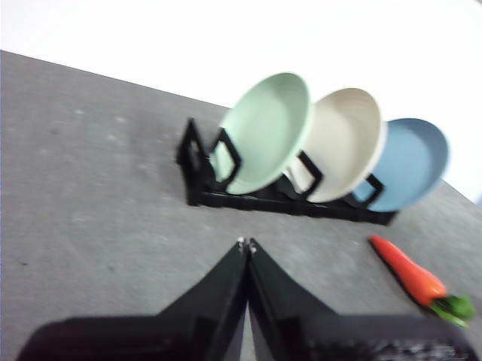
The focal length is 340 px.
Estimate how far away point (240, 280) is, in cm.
10.6
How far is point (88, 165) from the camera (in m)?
0.464
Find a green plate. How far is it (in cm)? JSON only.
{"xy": [267, 131], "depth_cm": 53.9}
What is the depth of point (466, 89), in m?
1.120
